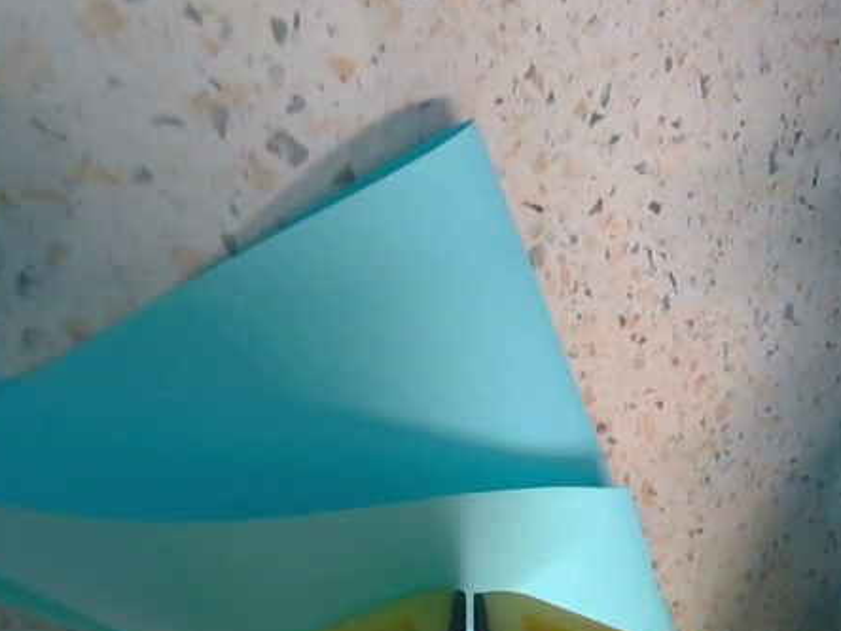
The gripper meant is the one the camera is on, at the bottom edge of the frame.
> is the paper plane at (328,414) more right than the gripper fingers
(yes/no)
no
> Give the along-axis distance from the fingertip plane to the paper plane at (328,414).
0.4 in
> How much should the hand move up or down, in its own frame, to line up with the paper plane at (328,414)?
1.0 in up
